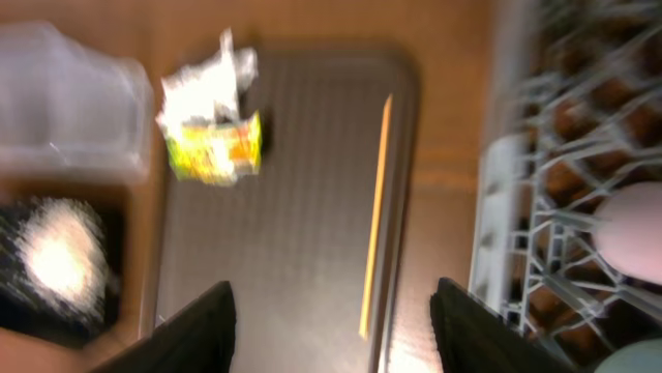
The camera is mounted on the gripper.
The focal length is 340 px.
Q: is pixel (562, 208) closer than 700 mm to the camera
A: yes
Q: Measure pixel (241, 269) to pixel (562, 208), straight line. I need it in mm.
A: 327
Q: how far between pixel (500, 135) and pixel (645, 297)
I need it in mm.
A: 167
